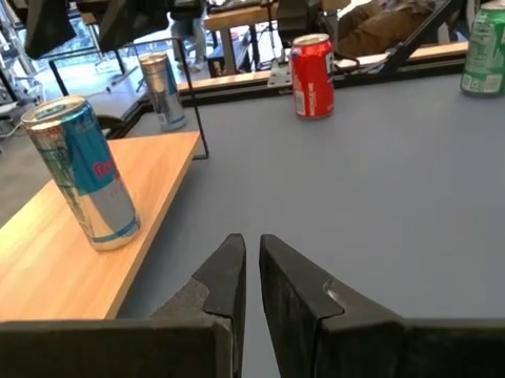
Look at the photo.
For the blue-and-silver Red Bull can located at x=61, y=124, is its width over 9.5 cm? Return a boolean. false
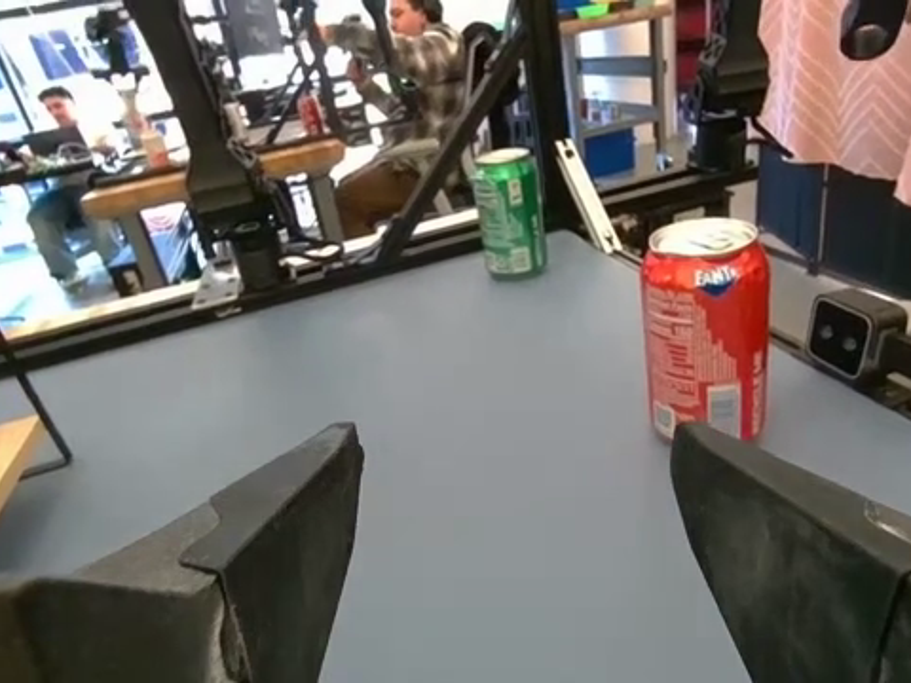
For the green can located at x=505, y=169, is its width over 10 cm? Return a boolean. false
